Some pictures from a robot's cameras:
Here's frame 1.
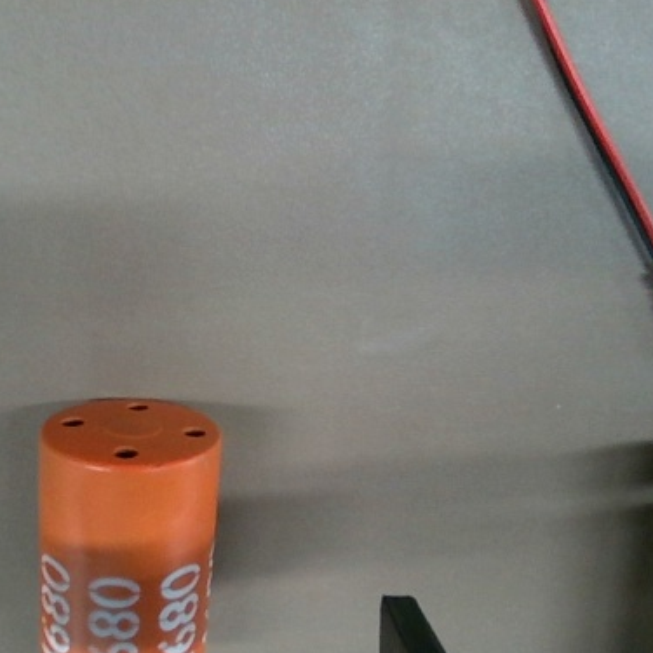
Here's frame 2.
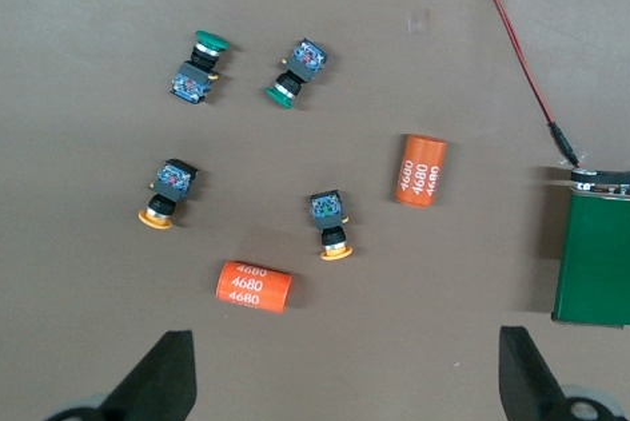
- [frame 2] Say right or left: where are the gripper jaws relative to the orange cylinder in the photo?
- Left.
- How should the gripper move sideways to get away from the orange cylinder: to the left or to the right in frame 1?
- Right.
